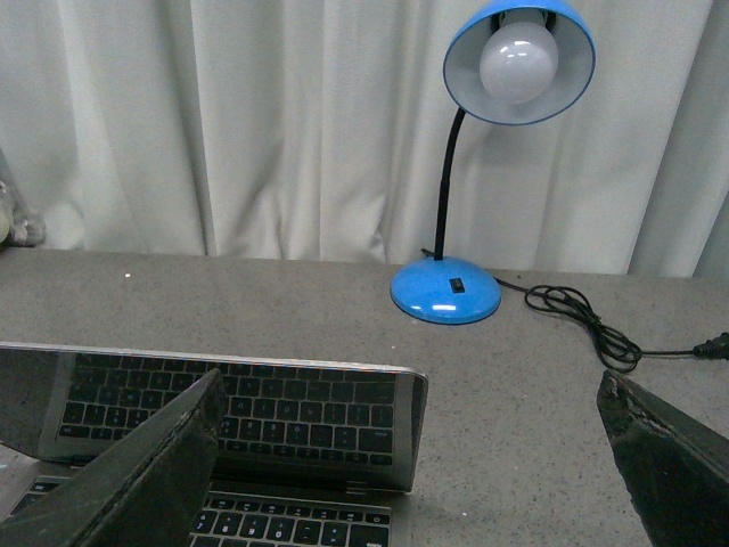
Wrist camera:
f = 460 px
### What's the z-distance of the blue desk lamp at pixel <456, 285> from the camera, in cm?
About 55.2 cm

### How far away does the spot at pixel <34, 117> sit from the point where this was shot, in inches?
About 25.4 in

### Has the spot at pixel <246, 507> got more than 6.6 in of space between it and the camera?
Yes

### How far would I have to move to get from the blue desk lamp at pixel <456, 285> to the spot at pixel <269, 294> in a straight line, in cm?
About 24.3 cm

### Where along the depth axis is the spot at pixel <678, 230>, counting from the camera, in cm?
About 61.7 cm

